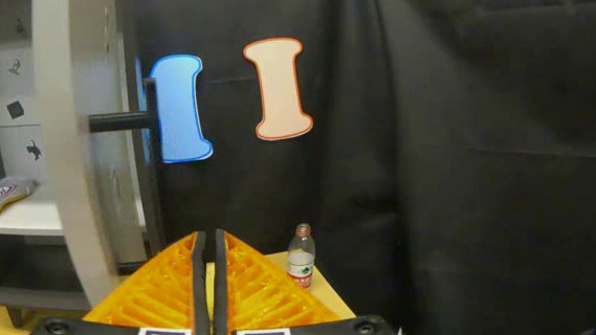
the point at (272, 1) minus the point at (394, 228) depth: -23.0 centimetres
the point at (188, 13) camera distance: 74.9 centimetres
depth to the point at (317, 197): 103.3 centimetres
